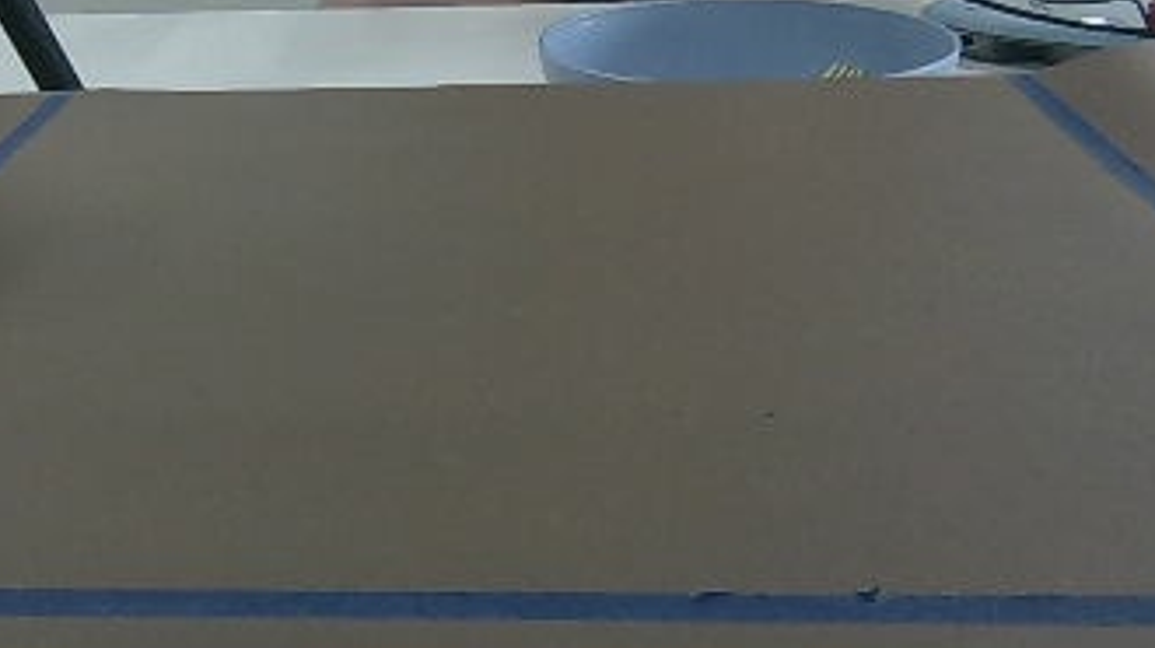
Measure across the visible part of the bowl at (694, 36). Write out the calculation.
True size ≈ 19.6 cm
Edge pixels: (540, 40), (957, 40)
Size in pixels = 957 - 540 = 417 px
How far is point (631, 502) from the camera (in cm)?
34.7
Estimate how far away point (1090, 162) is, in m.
0.557
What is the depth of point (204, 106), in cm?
67.6
